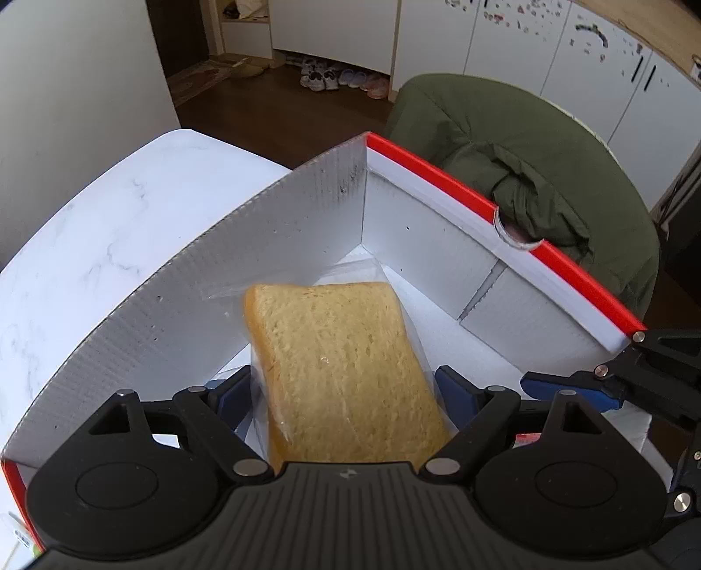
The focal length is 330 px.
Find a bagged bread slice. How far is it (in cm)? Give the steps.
Location: (345, 373)
Edge pixels: (259, 378), (425, 374)
Size in pixels = sqrt((425 - 259)**2 + (378 - 374)**2) = 166 px
Actual size ~ 7.0 cm
Distance from the camera = focal length * actual size / size in pixels = 330 * 7.0 / 166 = 13.9 cm
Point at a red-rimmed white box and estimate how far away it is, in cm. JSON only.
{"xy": [438, 245], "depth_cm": 19.5}
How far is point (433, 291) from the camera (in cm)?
23.2
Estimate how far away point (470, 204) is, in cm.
15.4
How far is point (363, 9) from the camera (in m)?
1.288
